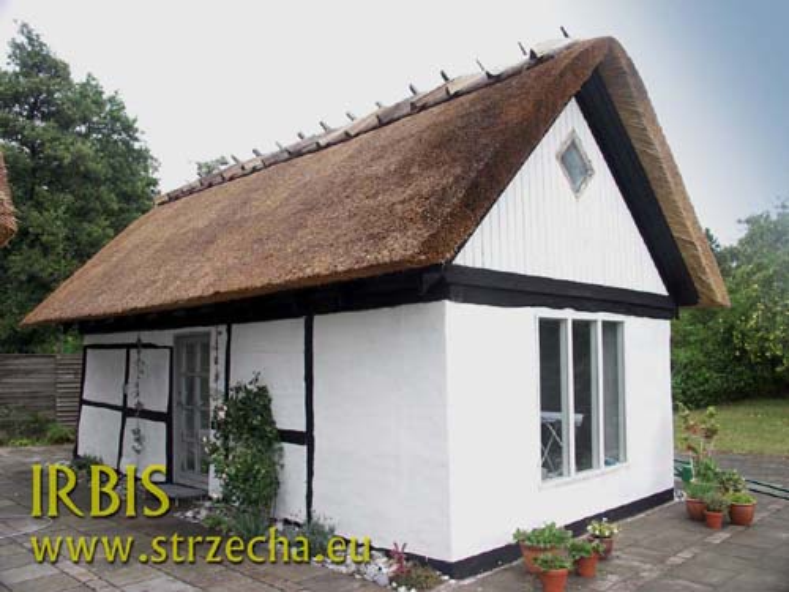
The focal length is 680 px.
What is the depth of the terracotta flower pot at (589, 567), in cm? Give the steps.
Opposite edges: (592, 553), (592, 577)
True span ≈ 17.0 cm
Apparent span = 577 - 553 = 24 px
Depth = focal length × true span / apparent span = 680 × 17.0 / 24 = 481.7 cm
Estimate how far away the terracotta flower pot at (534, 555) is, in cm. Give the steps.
Opposite edges: (519, 549), (555, 549)
True span ≈ 24.9 cm
Apparent span = 555 - 519 = 36 px
Depth = focal length × true span / apparent span = 680 × 24.9 / 36 = 470.3 cm
